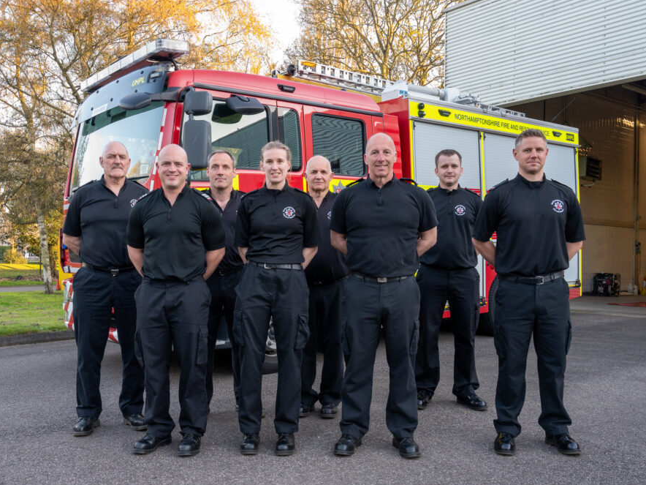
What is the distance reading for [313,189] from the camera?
4730 mm

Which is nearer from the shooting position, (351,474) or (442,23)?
(351,474)

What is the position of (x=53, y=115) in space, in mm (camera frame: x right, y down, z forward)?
(-6691, -3141, 14954)

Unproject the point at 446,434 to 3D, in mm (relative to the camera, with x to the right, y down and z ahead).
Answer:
(854, 1334, 4178)

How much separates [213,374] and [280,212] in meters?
2.68

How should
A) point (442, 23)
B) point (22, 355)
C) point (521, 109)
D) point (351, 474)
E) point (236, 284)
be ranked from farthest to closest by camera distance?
point (442, 23) > point (521, 109) > point (22, 355) > point (236, 284) > point (351, 474)

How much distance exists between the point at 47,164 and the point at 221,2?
662cm

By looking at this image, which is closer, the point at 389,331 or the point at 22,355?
the point at 389,331

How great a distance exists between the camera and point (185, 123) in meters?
4.93

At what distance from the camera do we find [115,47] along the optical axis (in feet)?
50.5

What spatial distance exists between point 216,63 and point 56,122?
175 inches

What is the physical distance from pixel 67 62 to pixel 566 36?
11.8m

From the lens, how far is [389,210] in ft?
12.8

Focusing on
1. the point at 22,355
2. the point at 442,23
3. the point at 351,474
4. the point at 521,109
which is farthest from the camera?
the point at 442,23

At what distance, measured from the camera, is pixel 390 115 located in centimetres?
690

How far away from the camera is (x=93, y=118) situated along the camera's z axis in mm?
6051

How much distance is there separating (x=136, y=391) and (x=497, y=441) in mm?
2558

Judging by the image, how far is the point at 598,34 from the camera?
38.7 ft

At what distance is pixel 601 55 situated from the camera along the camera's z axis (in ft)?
38.6

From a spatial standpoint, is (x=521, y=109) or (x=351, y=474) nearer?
(x=351, y=474)

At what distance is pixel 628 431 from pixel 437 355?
149 centimetres

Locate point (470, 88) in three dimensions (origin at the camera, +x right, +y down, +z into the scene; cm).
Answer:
(353, -370, 1442)

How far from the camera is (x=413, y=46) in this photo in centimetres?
2096
